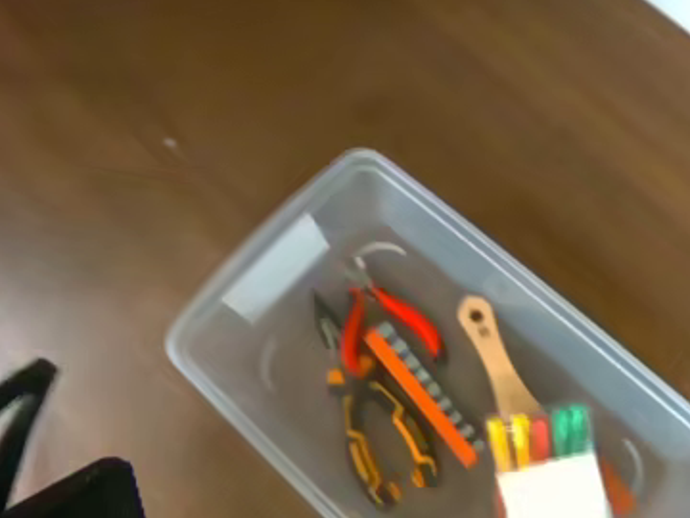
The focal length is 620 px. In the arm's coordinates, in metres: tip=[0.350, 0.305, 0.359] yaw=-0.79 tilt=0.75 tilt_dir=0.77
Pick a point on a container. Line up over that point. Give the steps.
Container: at (248, 352)
Going straight down, the gripper lands at: (431, 476)
Error right in the picture: about -0.140 m
Error up in the picture: about 0.089 m
Picture right, in the arm's axes = (cos(yaw), sin(yaw)) = (cos(-0.79), sin(-0.79)) = (0.704, -0.710)
Picture up, in the arm's axes = (-sin(yaw), cos(yaw)) = (0.710, 0.704)
Move = error right * picture right + error up * picture up = -0.140 * (0.704, -0.710) + 0.089 * (0.710, 0.704) = (-0.035, 0.162) m
Target = tip + move = (0.350, 0.305) + (-0.035, 0.162) = (0.315, 0.467) m
Distance to move = sqrt((-0.035)^2 + 0.162^2) = 0.166 m
Already lined up (within 0.02 m)? 0.166 >= 0.02, so no
